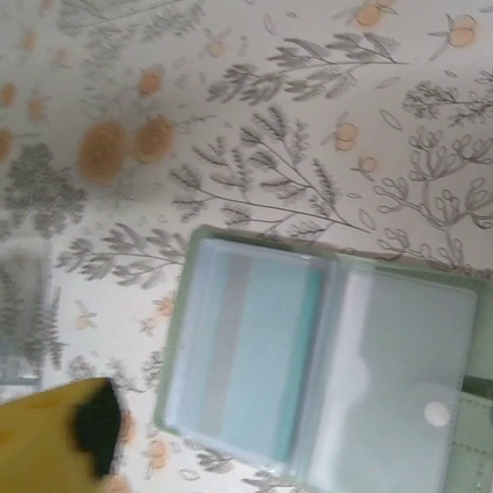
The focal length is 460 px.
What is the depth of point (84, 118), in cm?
29.4
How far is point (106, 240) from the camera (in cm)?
27.0
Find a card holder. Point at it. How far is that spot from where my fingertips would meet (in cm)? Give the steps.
Where the fingertips would meet: at (311, 397), depth ≈ 9.3 cm
Card holder: at (316, 364), depth ≈ 19.7 cm
Forward = object depth − fingertip depth = 19.7 − 9.3 = 10.4 cm
Right of the fingertips ≈ 0.4 cm
Down from the fingertips ≈ 2.5 cm
Total distance = √(forward² + right² + down²) = √(10.4² + 0.4² + 2.5²) = 10.7 cm
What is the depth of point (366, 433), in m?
0.186
